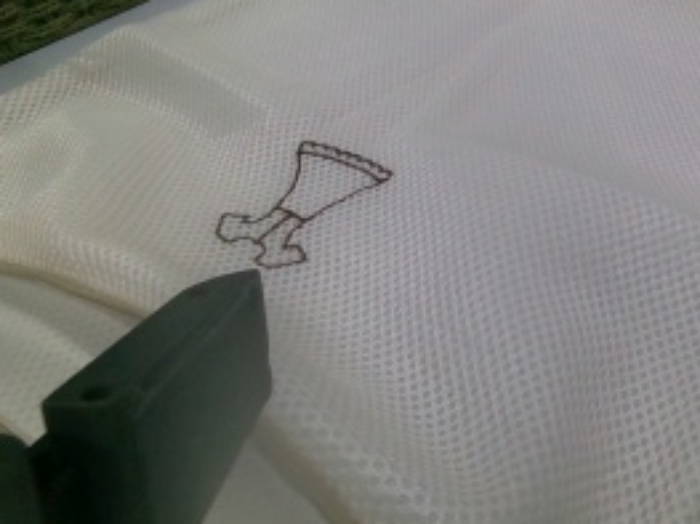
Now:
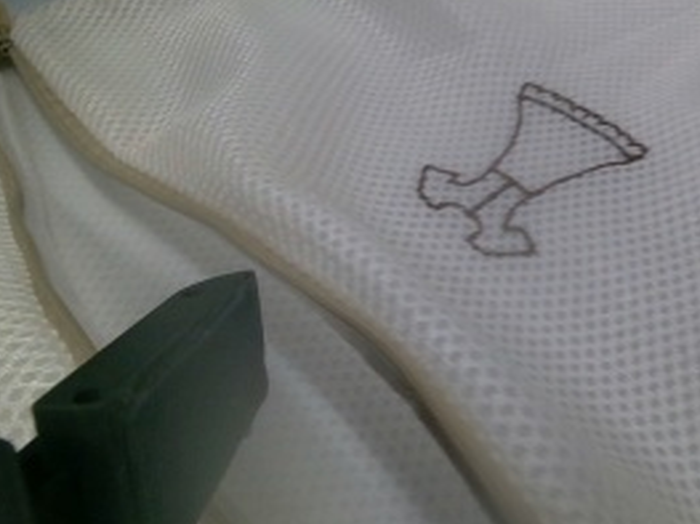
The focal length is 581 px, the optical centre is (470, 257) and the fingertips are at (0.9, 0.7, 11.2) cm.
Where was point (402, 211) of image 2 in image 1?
[201, 248]
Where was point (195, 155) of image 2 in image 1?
[29, 234]
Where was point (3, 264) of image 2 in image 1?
out of view
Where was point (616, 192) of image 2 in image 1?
[369, 207]
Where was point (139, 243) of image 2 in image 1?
out of view
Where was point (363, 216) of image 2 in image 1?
[168, 256]
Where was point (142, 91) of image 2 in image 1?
out of view
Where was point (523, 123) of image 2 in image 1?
[300, 171]
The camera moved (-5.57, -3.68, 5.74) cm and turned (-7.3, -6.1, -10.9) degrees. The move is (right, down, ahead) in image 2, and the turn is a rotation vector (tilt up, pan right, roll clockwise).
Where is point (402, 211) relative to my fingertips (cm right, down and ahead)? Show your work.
Same point in image 1: (201, 248)
Lens distortion: small
Without the rotation = (201, 248) rotated by (7.3, 6.1, 10.9) degrees = (282, 132)
Disparity in x = 282 - 402 = -120 px
Pixels from centre = 282 - 470 = -188 px
Depth = (focal length × move right - pixels from centre × move ahead) / disparity = (581 × (-5.57) - (-188) × 5.74) / (-120) = (-3236.17 - (-1079.12)) / (-120) = -2157.05 / (-120) = 18.0 cm
Right of the camera = (x - centre x) × depth / focal length = (402 - 470) × 18.0 / 581 = -2.1 cm
Down from the camera = (y - centre y) × depth / focal length = (211 - 257) × 18.0 / 581 = -1.4 cm
Offset = (right, down, depth) - fingertips = (-2.1, -1.4, 18.0) - (0.9, 0.7, 11.2) = (-3.0, -2.1, 6.8) cm
Is that point where the fingertips would close? no
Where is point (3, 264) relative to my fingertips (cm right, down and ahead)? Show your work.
Same point in image 1: out of view, so can't triangulate
Depth ≈ 16.6 cm
Right of the camera ≈ -13.5 cm
Down from the camera ≈ 0.2 cm
Offset = (right, down, depth) - fingertips = (-13.5, 0.2, 16.6) - (0.9, 0.7, 11.2) = (-14.4, -0.5, 5.4) cm
Is that point where the fingertips would close? no
